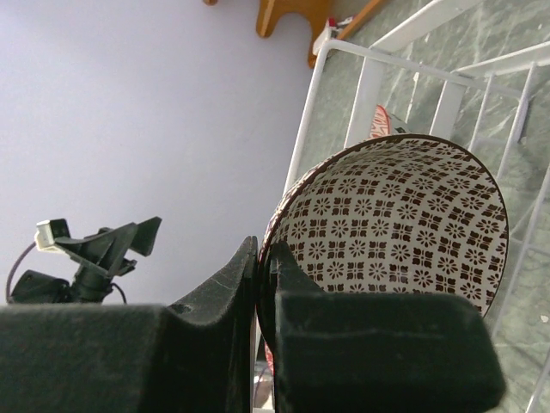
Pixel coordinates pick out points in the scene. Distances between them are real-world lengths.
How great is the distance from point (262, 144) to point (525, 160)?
0.712 meters

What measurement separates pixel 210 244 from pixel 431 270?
77.7 centimetres

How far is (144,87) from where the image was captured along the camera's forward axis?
81.8 centimetres

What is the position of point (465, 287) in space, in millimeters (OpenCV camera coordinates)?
(98, 45, 179)

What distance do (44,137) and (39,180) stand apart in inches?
4.18

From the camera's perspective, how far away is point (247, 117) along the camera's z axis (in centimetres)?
86.2

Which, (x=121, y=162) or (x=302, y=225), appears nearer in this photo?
(x=302, y=225)

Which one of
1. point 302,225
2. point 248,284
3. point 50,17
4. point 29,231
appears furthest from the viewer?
point 29,231

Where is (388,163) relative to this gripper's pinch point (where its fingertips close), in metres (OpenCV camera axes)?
(0.057, -0.038, 0.021)

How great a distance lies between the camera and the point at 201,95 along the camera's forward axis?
839 millimetres

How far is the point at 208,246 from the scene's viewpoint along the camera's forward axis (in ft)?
2.992

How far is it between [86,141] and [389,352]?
0.944m

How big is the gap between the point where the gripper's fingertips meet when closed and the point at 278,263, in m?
0.043

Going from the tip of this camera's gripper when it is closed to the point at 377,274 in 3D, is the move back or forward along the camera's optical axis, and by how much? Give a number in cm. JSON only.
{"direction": "forward", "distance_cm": 4.8}

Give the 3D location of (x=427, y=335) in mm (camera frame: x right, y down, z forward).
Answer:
(14, 12, 32)

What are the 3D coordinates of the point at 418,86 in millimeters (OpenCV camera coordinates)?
(145, -124, 354)

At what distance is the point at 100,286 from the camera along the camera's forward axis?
0.548 meters

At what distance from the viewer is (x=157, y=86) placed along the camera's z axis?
82.1cm

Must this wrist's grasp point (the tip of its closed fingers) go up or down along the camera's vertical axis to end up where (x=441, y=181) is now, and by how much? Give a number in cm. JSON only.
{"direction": "up", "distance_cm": 2.9}

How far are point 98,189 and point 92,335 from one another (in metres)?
0.929

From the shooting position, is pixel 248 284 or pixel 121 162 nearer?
pixel 248 284

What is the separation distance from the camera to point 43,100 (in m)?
0.790

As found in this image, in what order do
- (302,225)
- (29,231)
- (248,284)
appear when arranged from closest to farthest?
(248,284) < (302,225) < (29,231)

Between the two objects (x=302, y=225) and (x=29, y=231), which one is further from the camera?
(x=29, y=231)

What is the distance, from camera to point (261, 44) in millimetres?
834

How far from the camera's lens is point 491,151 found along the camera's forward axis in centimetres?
23.8

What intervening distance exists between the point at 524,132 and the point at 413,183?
3.89 inches
